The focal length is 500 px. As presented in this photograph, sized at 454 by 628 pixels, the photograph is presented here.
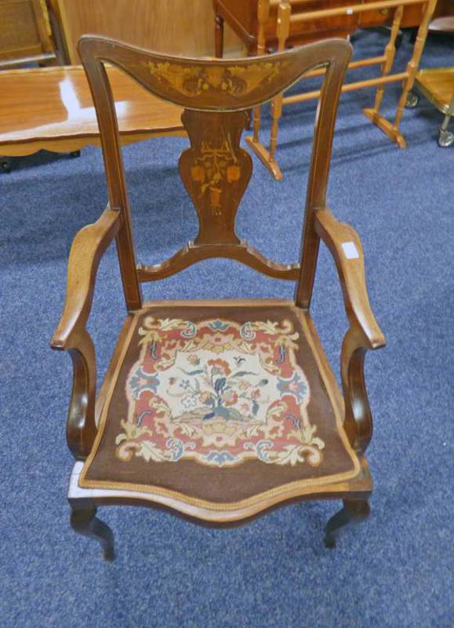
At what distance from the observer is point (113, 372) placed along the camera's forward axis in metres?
1.07

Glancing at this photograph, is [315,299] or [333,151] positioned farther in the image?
[333,151]

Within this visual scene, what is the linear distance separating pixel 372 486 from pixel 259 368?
12.9 inches

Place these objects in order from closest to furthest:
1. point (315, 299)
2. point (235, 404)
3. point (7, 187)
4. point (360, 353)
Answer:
point (360, 353) < point (235, 404) < point (315, 299) < point (7, 187)

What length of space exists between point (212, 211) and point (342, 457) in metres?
0.57

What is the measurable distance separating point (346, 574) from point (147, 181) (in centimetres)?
178

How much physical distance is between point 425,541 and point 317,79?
2.58 metres

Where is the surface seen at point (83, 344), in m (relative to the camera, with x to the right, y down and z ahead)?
(-0.24, 0.05, 0.85)

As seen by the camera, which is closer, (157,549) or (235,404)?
(235,404)

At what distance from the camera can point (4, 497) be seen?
1.31 m

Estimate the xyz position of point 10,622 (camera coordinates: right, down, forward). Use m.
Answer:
(-0.49, 0.69, 1.13)

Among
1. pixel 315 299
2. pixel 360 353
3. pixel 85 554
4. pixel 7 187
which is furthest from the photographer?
pixel 7 187

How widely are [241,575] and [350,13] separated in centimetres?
224

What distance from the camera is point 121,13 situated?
9.50 ft

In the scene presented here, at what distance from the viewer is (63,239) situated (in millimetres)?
2025

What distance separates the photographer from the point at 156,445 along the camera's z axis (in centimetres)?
96

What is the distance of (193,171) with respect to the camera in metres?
1.04

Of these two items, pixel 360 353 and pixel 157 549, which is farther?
pixel 157 549

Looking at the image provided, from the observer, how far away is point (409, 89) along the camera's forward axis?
2.52m

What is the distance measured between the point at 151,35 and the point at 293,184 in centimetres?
153

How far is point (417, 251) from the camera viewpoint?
2020mm

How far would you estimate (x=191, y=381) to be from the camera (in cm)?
107

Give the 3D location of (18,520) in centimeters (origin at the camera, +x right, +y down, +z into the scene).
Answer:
(-53, 52, 128)
